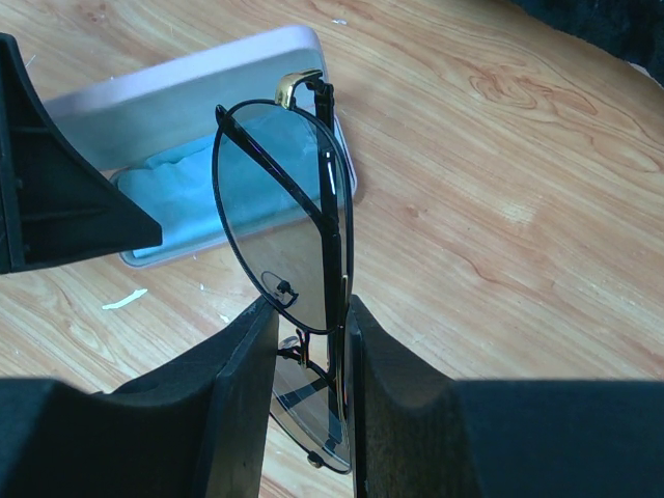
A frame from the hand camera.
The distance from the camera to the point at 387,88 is 300 mm.
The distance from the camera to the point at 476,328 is 277 mm.
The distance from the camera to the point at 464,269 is 282 mm.
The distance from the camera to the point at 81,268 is 306 mm.
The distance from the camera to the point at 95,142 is 253 mm.
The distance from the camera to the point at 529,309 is 276 mm.
